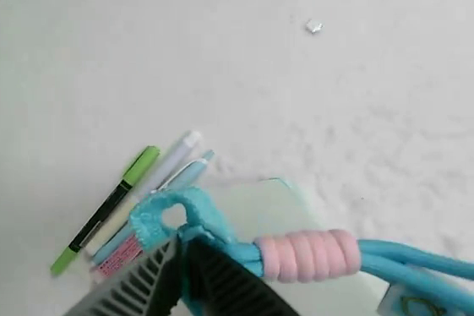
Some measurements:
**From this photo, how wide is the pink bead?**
1.6 centimeters

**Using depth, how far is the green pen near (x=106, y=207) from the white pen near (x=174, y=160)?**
6.9 centimeters

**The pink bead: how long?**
3.1 centimeters

